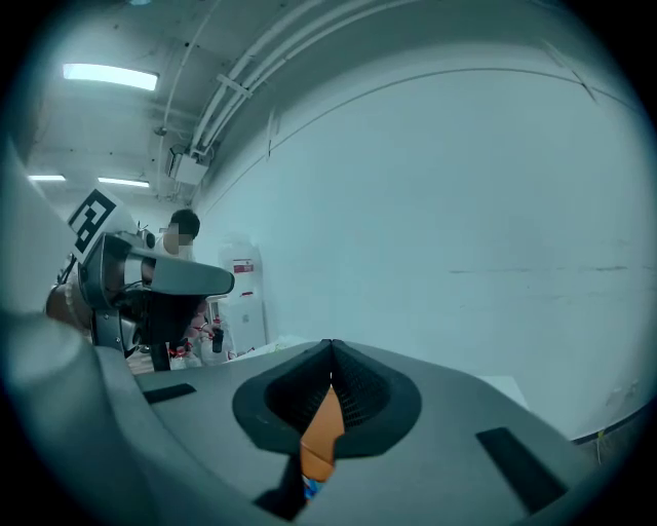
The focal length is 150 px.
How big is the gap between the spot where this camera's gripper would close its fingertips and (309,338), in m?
0.922

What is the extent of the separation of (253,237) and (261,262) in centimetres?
27.0

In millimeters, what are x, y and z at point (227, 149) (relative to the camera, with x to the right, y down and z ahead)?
(-1737, -1914, 1973)

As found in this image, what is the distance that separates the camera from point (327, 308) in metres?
0.833

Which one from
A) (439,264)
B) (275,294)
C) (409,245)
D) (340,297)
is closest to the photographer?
(439,264)

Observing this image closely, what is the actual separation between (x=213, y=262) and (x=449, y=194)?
9.124 feet

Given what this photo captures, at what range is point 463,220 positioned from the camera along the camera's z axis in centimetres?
47.4

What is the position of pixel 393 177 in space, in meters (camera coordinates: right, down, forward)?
(0.287, -0.393, 0.628)

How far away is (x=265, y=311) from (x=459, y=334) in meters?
1.283

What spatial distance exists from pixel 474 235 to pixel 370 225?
1.435ft

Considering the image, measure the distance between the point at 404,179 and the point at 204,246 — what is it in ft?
10.442

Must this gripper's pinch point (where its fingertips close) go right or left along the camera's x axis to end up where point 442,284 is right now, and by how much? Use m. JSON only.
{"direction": "right", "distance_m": 0.439}

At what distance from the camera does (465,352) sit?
1.466 ft

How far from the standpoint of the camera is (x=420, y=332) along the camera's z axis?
56.1cm

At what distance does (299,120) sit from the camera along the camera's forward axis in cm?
100.0

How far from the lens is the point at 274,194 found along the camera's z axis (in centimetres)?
112.9

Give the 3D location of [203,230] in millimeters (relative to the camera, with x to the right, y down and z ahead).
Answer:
(-2419, -624, 2443)

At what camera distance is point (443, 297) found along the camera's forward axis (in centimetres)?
51.6

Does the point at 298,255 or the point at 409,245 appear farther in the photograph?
the point at 298,255

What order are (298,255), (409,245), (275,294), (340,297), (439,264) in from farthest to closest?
(275,294)
(298,255)
(340,297)
(409,245)
(439,264)

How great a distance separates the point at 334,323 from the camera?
2.652ft

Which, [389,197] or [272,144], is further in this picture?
[272,144]

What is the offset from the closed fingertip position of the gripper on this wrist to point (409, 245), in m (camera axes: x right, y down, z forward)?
(0.331, -0.129, 0.493)

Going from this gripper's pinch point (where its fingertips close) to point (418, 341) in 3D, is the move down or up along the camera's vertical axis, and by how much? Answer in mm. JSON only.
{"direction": "down", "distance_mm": 276}

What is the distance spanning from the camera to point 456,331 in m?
0.479

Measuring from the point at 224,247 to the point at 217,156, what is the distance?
271.8 cm

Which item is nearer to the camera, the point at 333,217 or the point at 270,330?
the point at 333,217
